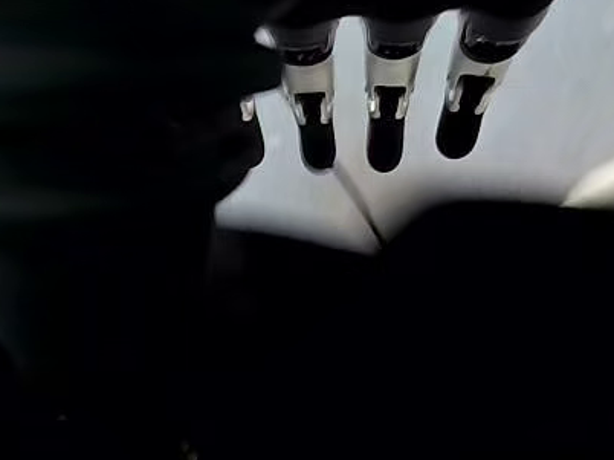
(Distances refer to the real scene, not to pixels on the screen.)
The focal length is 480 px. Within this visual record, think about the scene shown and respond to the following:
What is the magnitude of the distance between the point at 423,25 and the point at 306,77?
0.084m

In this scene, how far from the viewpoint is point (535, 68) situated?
0.370 metres

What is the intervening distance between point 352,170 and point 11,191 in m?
0.465

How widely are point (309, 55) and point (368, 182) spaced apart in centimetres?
35.0

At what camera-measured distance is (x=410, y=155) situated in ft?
1.514

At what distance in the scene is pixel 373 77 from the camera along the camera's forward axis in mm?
142

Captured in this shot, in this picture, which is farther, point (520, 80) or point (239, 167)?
point (520, 80)

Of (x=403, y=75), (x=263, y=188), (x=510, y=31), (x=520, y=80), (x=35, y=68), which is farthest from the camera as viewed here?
(x=263, y=188)

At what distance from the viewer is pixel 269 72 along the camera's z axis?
5.8 cm

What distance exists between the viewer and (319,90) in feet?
0.625

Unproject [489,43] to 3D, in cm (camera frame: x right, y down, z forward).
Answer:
(4.0, -4.1, 10.8)

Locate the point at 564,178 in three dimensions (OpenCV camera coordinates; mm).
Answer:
(205, -41, 376)

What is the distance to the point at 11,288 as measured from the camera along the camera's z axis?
6.4cm

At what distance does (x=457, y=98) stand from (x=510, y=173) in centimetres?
28.4

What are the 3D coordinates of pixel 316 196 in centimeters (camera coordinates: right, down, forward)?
(1.2, -3.8, 55.1)

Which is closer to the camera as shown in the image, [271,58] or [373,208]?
[271,58]

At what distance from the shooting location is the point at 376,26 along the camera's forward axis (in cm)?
9.5

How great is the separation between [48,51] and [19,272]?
0.030 meters

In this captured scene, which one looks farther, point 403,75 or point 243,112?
point 403,75

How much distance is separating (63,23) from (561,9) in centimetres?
39.1

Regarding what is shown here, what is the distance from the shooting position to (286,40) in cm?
13.0

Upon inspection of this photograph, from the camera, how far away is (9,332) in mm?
70

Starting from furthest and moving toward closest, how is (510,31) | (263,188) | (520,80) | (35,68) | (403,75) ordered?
(263,188) → (520,80) → (403,75) → (510,31) → (35,68)
